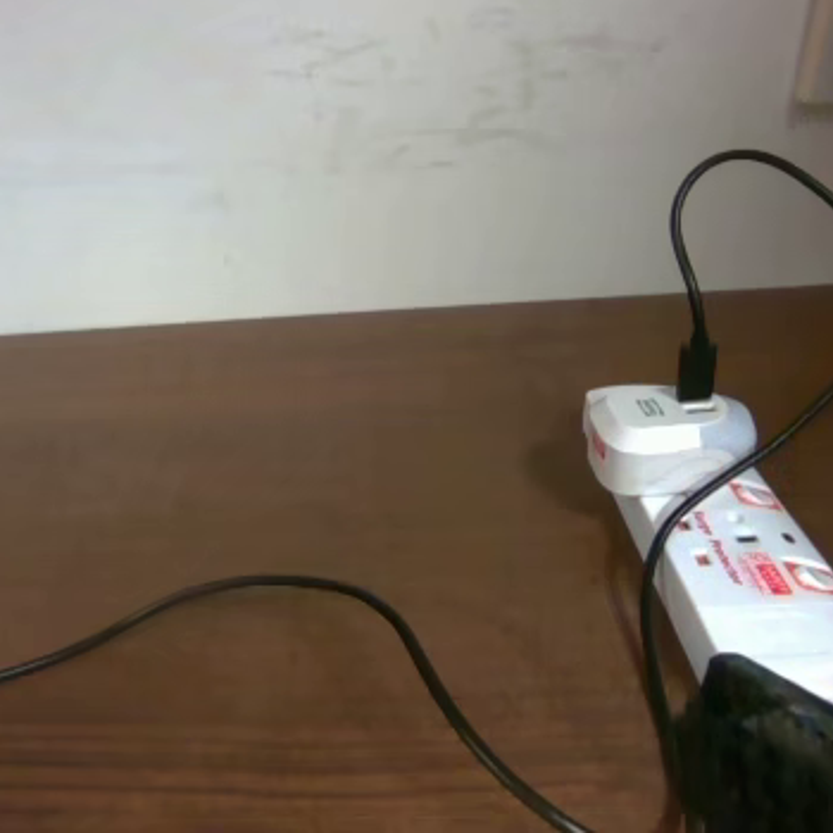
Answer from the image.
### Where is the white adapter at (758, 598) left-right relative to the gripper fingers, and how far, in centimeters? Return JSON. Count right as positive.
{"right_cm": 16.3}

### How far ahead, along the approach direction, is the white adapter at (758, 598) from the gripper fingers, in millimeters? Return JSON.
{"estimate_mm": 166}

